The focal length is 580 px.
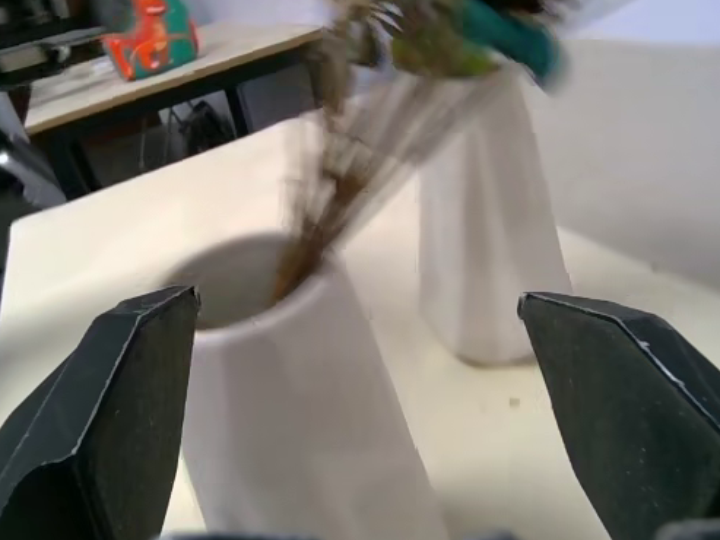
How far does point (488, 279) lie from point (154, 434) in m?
0.230

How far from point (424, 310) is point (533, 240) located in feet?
0.303

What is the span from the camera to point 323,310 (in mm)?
150

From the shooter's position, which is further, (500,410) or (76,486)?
(500,410)

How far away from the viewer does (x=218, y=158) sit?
73.7cm

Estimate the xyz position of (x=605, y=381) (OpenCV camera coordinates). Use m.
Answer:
(0.033, 0.015, 0.081)

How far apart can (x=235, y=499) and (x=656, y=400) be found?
0.380 feet

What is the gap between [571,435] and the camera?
3.61 inches

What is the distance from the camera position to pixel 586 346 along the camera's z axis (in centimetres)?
8.7

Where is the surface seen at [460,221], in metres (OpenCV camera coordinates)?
(0.048, -0.024, 0.280)

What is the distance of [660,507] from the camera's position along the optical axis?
0.234 ft

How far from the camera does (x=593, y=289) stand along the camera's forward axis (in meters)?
0.354

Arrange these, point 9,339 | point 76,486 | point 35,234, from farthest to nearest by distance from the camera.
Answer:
1. point 35,234
2. point 9,339
3. point 76,486

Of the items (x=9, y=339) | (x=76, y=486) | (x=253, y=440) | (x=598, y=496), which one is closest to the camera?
(x=76, y=486)

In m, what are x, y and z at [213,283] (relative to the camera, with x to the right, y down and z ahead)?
(-0.046, 0.004, 0.178)

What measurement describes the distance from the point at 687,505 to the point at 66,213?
743mm

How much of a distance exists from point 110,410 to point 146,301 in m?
0.026

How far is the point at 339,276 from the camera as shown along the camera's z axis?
0.518 ft

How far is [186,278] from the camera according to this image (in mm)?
174

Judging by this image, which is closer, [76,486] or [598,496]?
[76,486]

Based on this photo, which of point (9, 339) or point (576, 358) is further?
point (9, 339)

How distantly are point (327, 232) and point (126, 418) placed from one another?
0.316ft

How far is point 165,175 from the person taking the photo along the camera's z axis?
725mm
